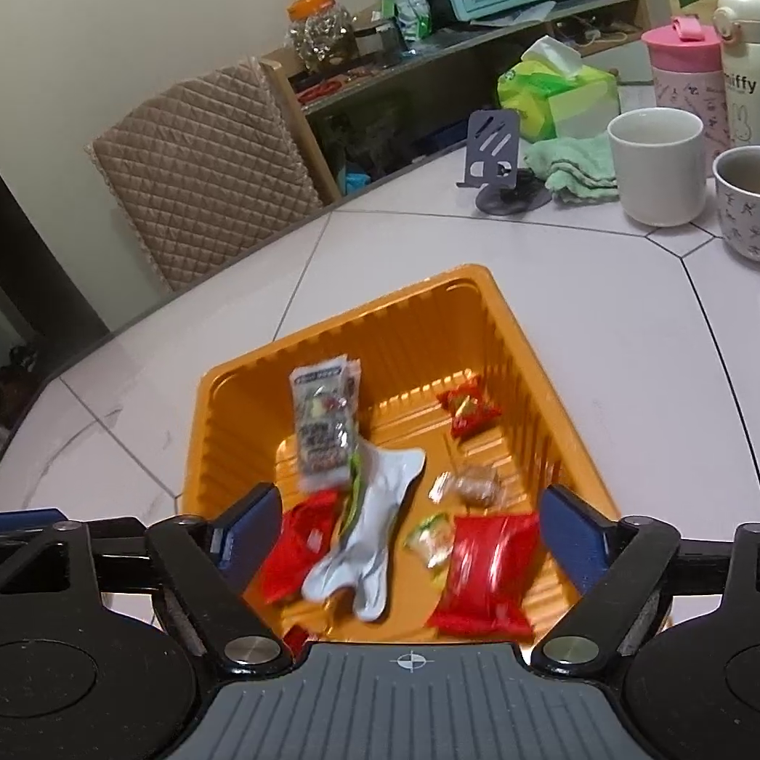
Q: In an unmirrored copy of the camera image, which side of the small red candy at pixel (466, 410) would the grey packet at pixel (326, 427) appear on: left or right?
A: Left
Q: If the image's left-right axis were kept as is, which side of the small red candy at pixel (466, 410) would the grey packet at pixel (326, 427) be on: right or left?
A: Left
